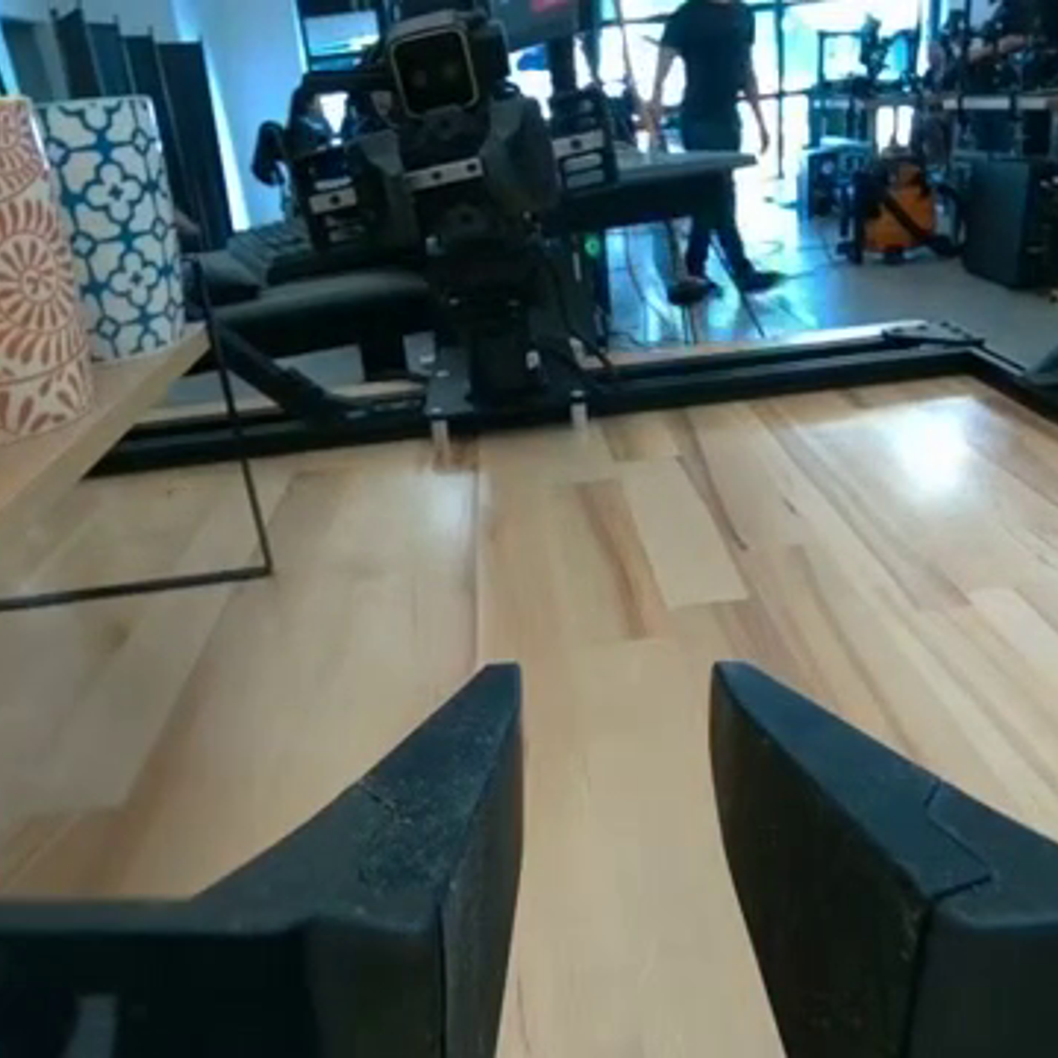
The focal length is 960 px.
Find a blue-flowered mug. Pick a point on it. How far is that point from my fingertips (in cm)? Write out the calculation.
Where the fingertips would meet: pixel (629, 697), depth ≈ 10.9 cm
Blue-flowered mug: pixel (95, 130), depth ≈ 38.1 cm
Forward = object depth - fingertip depth = 38.1 - 10.9 = 27.2 cm
Right of the fingertips ≈ -18.8 cm
Down from the fingertips ≈ -18.1 cm
Straight-line distance = √(forward² + right² + down²) = √(27.2² + (-18.8)² + (-18.1)²) = 37.7 cm
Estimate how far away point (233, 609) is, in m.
0.515
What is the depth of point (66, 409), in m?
0.336
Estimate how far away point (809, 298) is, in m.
4.283
